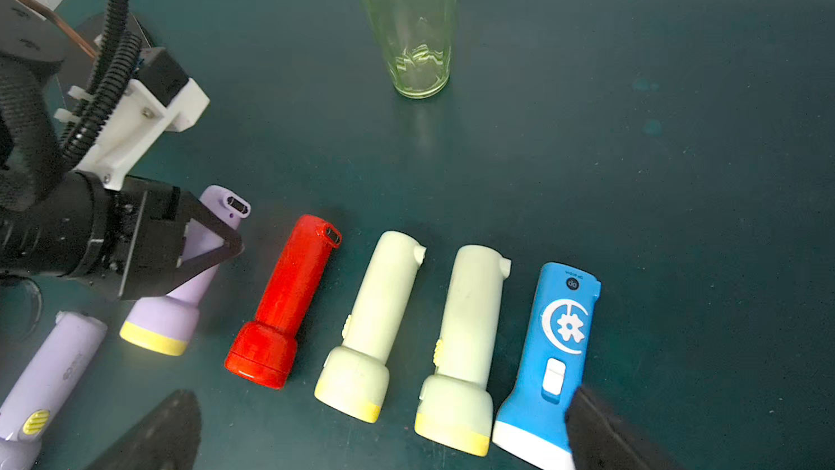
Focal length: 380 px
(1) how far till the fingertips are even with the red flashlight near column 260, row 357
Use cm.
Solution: Looks like 13.0 cm.
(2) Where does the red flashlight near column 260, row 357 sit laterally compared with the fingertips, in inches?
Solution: Something like 3.3 in to the left.
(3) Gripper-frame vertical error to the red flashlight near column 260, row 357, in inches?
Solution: Shift 5.0 in down.
